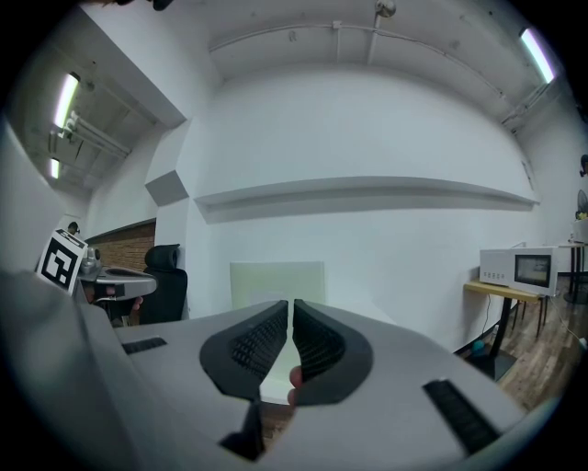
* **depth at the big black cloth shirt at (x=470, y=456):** Big black cloth shirt not found
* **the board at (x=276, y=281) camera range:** 29 centimeters
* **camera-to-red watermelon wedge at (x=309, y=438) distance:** Can't see any red watermelon wedge
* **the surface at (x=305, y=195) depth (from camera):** 89 centimeters
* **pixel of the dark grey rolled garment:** Not in view
